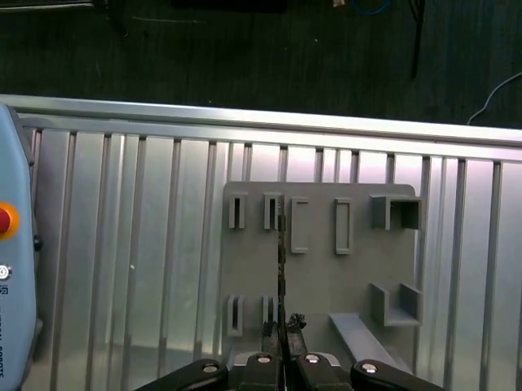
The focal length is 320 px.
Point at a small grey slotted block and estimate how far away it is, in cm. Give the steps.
Pixel: (406, 314)
Opposite edges: (371, 305), (421, 305)
Span in the image = 421 - 371 = 50 px
Physical span ~ 4.8 cm
Distance = focal length * physical span / span in the image = 320 * 4.8 / 50 = 30.7 cm
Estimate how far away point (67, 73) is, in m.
1.187
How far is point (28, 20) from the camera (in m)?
1.195
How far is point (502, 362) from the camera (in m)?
0.353
